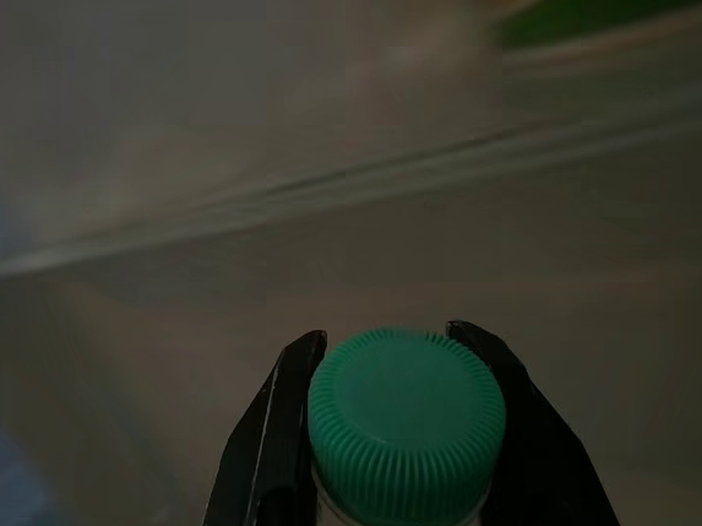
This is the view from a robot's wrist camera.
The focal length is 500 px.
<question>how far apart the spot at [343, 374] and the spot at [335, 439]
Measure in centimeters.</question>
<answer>~1.0 cm</answer>
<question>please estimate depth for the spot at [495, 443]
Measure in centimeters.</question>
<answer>~6.9 cm</answer>
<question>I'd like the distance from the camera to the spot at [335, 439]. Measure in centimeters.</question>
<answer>~6.7 cm</answer>
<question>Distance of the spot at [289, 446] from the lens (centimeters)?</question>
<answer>~7.0 cm</answer>
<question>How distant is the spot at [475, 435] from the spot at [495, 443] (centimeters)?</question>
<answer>~0.3 cm</answer>
